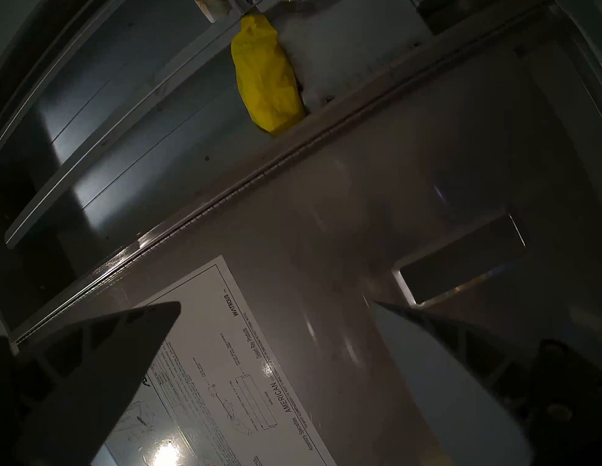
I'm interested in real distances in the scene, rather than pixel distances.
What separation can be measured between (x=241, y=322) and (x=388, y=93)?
0.204m

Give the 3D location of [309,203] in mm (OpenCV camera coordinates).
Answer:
(8, -22, 221)

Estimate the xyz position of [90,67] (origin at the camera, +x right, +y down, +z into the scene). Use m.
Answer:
(-0.256, -0.204, 0.307)

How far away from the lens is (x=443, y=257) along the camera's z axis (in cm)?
20.2

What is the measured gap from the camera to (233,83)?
0.306 m

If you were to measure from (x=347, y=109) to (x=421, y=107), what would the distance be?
0.169 feet

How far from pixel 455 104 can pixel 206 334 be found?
261 mm

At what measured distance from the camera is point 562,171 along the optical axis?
0.180 metres

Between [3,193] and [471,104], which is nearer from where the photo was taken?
[471,104]

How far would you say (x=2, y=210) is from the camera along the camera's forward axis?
0.355m

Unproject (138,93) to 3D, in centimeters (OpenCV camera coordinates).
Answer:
(-14.6, -12.7, 24.4)

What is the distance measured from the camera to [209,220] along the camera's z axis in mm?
239

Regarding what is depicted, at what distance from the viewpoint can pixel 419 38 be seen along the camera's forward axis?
0.626 feet

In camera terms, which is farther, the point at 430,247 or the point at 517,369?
the point at 430,247

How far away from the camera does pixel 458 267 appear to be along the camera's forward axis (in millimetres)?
201

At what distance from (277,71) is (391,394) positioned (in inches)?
9.75

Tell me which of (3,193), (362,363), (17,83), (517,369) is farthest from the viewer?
(3,193)

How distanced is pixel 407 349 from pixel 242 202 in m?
0.171

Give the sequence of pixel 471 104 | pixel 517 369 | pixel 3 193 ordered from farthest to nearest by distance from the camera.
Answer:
pixel 3 193 → pixel 471 104 → pixel 517 369

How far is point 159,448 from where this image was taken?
278 millimetres

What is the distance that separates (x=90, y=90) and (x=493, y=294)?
1.577 ft

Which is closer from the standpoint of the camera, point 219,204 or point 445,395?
point 445,395

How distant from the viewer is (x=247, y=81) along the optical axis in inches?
7.93
